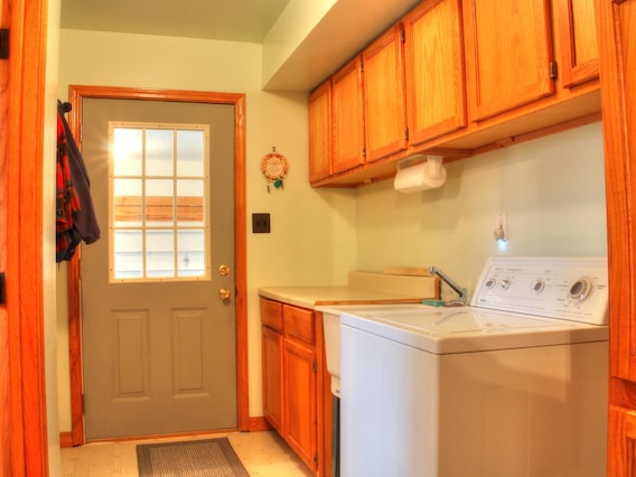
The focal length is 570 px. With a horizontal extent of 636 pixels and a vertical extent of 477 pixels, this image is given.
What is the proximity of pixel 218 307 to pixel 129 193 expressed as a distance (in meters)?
0.85

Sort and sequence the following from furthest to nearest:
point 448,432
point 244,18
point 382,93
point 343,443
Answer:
point 244,18 → point 382,93 → point 343,443 → point 448,432

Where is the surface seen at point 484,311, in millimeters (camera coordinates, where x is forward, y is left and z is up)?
(2058, -594, -262)

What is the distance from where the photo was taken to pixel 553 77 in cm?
161

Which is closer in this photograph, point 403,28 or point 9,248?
point 9,248

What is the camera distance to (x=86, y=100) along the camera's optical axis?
10.7 ft

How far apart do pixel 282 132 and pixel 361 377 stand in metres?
2.08

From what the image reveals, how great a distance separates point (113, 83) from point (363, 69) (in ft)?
4.87

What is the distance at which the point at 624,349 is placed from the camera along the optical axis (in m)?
1.04

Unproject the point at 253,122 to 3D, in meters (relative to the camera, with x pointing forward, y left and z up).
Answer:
(3.53, 0.40, 0.71)

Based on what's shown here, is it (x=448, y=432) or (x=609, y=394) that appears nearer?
(x=609, y=394)

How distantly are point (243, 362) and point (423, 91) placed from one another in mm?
1982

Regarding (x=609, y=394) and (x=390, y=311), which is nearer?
(x=609, y=394)

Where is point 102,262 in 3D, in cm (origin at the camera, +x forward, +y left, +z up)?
(327, 123, -14)

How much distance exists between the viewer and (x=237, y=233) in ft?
11.4

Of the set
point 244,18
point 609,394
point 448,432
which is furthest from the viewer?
point 244,18

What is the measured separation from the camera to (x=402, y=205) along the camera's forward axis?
10.0 ft

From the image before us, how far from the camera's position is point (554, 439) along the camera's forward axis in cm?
154

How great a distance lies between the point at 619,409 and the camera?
3.52 feet

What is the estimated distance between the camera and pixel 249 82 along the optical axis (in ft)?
11.6

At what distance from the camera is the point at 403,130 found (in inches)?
95.5

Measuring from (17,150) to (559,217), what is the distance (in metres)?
1.69

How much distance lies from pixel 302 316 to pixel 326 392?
377 millimetres
